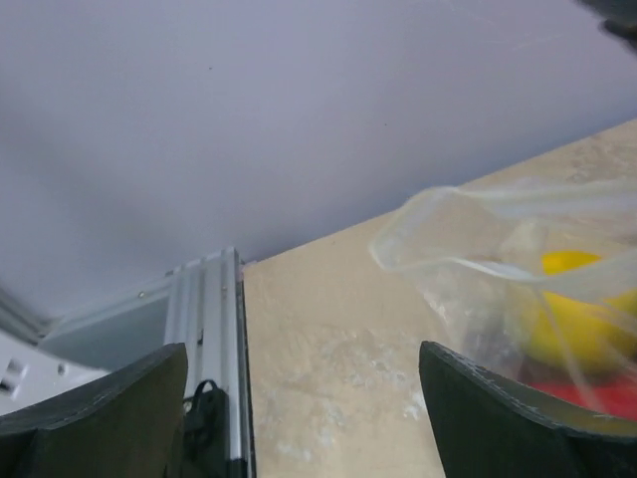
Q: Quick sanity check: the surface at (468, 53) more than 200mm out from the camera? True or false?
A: True
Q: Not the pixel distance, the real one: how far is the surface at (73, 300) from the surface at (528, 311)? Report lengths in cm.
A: Straight line: 54.3cm.
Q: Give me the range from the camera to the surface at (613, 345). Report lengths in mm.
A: That's 322mm.
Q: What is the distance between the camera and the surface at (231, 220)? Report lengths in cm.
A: I'd say 53.0cm.
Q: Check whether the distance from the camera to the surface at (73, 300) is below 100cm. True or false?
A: True
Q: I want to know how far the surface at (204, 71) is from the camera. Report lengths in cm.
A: Roughly 41.1cm.
